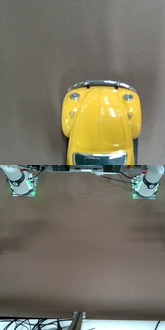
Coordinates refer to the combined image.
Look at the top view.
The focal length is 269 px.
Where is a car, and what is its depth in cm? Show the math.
Position in the image: (99, 160)
Edges: (67, 164), (134, 164)
Apparent size = 134 - 67 = 67 px
Actual size: about 3.7 cm
Distance from the camera = focal length * actual size / apparent size = 269 * 3.7 / 67 = 14.9 cm
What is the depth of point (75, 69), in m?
0.17
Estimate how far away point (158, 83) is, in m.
0.17
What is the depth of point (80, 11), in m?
0.16
